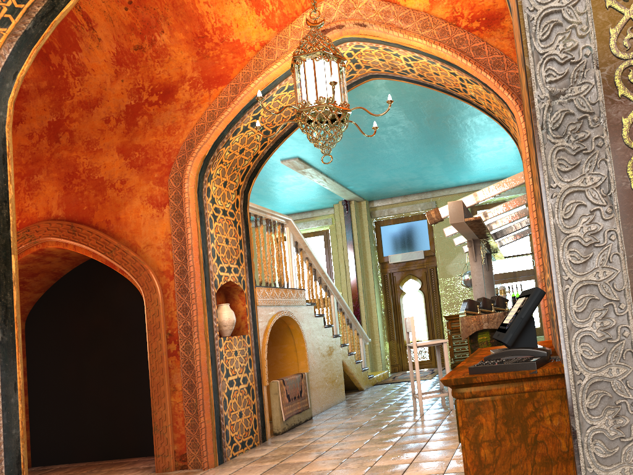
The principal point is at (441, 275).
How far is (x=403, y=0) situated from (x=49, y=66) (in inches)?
163

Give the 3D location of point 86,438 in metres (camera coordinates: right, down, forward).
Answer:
(-4.53, 2.09, 6.74)

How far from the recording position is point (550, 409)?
78.7 inches

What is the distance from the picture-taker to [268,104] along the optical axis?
239 inches

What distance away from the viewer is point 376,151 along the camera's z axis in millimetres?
9692

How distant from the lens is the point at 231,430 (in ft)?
19.5

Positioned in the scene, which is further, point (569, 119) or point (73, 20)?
point (73, 20)

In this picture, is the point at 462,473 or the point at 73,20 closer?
the point at 462,473

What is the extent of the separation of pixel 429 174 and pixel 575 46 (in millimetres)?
10007

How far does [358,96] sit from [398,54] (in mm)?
1622

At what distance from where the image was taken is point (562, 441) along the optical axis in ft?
6.51

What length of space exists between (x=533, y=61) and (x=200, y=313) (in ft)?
16.1

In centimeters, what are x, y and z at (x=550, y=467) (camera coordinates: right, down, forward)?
(42, 73, 198)

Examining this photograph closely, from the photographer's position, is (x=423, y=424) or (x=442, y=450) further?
(x=423, y=424)

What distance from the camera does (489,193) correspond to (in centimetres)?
647

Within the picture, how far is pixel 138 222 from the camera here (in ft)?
19.3

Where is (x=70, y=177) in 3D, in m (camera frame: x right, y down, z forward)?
(-4.31, -1.13, 6.06)

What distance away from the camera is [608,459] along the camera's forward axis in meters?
1.79

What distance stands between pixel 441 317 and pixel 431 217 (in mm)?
6910

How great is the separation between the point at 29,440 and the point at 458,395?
293 inches

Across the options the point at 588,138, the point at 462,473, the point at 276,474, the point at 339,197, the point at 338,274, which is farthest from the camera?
the point at 338,274

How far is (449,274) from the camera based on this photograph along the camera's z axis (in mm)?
13132

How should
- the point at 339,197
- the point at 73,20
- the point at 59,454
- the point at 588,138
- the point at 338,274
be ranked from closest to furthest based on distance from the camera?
the point at 588,138, the point at 73,20, the point at 59,454, the point at 339,197, the point at 338,274
